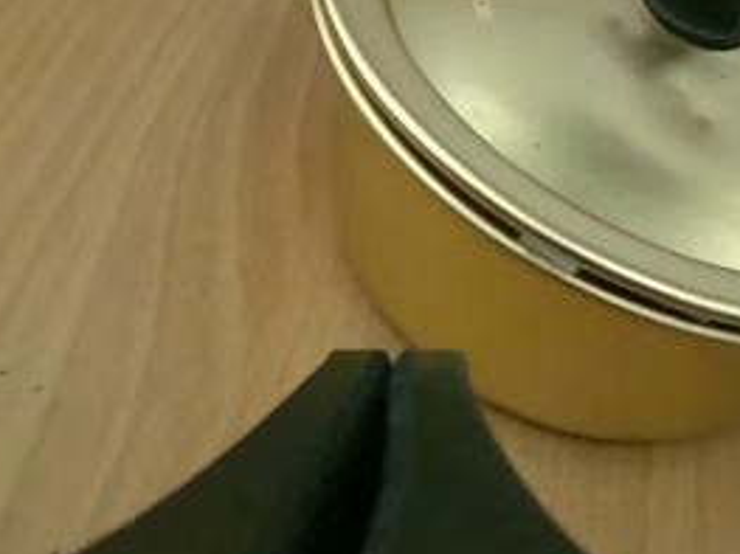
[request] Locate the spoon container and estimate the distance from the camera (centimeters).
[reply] No spoon container in view
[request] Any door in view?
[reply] No
[request] Please tell me the depth of the point at (690, 299) as seen from the camera. (in centimeters)
[reply] 18
[request] How far is the point at (144, 389) from me, looking through this camera? (in centimeters)
[reply] 23
[request] Can you see the pot lid?
[reply] Yes
